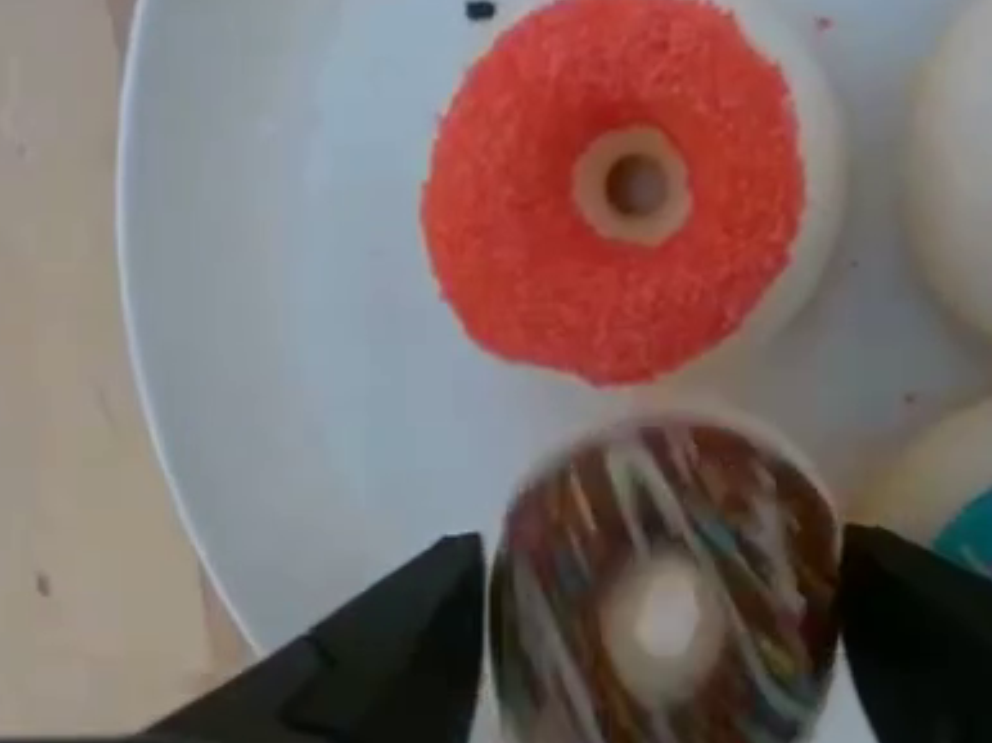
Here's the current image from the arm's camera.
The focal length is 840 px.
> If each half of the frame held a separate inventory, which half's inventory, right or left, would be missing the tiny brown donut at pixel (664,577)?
left
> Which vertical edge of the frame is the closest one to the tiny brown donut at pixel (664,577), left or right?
right
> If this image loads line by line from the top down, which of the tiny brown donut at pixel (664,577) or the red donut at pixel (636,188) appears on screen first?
the red donut
